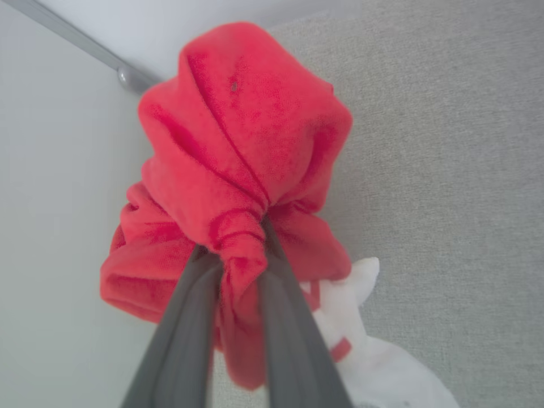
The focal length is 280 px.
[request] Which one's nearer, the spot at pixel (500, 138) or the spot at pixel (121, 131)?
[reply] spot at pixel (500, 138)
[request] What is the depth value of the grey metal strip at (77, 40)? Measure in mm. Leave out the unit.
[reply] 403
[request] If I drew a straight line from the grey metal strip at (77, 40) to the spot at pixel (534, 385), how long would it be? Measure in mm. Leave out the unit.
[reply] 671
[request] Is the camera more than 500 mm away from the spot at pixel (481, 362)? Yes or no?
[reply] no
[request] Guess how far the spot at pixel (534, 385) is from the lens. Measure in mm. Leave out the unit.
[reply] 209
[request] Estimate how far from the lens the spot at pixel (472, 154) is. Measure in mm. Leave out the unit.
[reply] 232
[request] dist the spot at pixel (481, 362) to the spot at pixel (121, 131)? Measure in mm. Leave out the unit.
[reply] 574
